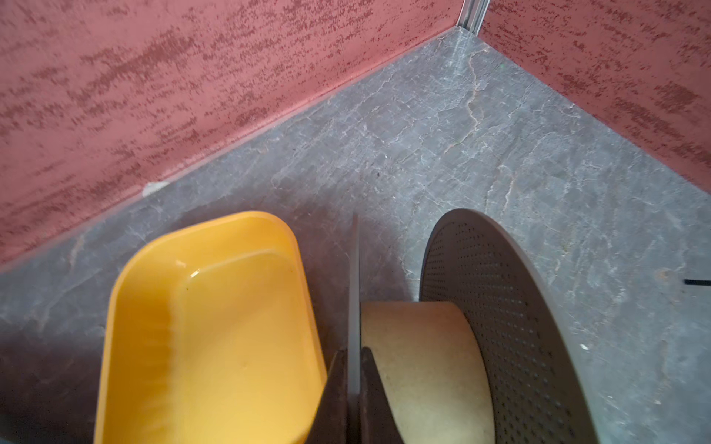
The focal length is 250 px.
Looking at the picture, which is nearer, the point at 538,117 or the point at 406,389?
the point at 406,389

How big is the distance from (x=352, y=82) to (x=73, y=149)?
368mm

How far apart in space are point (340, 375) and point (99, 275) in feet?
1.197

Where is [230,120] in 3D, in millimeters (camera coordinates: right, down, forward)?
(-178, -136, 364)

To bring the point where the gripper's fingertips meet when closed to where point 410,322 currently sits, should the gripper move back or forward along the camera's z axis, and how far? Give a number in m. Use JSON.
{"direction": "forward", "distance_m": 0.044}

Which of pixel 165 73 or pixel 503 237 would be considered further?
pixel 165 73

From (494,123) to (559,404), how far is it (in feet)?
1.247

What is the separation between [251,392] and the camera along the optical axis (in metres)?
0.239

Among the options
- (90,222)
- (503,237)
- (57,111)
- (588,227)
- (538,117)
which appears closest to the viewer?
(503,237)

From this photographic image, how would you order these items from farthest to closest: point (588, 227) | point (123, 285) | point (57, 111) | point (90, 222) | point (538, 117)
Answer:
point (538, 117) → point (90, 222) → point (588, 227) → point (57, 111) → point (123, 285)

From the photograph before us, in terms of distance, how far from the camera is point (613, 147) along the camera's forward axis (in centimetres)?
34.8

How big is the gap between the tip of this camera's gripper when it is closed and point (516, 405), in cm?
6.6

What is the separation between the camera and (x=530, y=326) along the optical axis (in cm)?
8.9

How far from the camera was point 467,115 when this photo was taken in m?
0.379

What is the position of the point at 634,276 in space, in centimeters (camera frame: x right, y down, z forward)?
(31.3, 5.9, 27.7)

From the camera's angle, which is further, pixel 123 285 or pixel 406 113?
pixel 406 113

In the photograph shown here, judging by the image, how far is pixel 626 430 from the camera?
0.222m

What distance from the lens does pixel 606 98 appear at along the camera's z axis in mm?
403

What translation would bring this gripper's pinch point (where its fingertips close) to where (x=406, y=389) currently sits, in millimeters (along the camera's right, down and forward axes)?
(26, 24, 25)

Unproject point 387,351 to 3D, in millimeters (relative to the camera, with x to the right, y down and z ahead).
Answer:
(17, 62, 127)

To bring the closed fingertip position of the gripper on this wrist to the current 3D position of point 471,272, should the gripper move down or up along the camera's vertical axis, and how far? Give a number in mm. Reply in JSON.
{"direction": "up", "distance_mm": 25}

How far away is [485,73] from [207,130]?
446 millimetres

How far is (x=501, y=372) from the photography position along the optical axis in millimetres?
106

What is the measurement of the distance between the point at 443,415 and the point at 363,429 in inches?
2.93

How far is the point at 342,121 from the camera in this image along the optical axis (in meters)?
0.381

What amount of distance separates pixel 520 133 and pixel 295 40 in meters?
0.339

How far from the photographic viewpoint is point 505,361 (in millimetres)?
103
